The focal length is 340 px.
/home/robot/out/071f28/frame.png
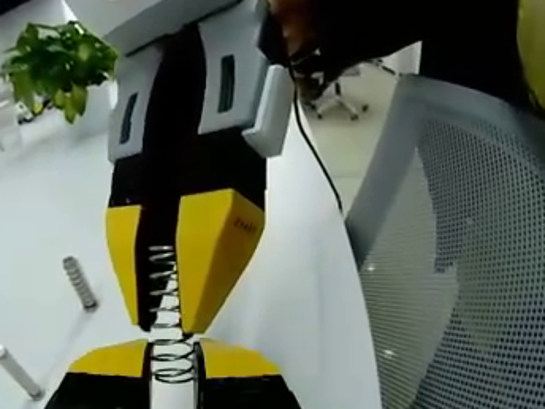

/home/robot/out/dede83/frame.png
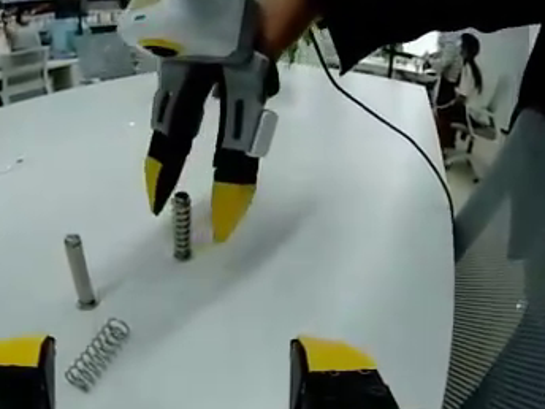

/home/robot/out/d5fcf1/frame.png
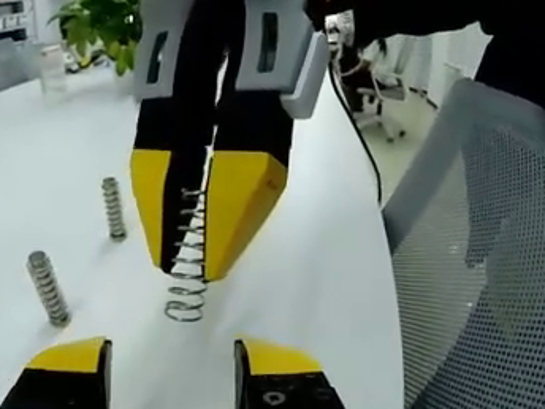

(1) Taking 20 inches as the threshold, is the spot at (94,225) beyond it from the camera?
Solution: No
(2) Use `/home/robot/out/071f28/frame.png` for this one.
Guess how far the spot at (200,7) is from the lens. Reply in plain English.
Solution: 4.8 inches or so.
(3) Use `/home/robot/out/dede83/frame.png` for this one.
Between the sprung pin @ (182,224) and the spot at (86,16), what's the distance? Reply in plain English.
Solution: Looks like 179.5 inches.
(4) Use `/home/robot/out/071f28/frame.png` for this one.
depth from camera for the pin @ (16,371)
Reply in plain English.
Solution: Looks like 6.3 inches.
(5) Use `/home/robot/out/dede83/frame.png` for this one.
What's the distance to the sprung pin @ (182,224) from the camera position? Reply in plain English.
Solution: About 9.9 inches.
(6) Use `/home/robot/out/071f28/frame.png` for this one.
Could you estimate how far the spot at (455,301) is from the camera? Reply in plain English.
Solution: Estimated at 8.7 inches.
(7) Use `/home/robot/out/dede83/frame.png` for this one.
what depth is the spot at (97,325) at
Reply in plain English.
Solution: Approximately 7.6 inches.
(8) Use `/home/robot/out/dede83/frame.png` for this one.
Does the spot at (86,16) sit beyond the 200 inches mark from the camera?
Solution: No
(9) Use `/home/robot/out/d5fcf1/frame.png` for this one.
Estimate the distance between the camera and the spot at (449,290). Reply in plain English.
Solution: About 9.6 inches from the camera.
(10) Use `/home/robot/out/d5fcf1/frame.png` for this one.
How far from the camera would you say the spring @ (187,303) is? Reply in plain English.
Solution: Close to 8.7 inches.
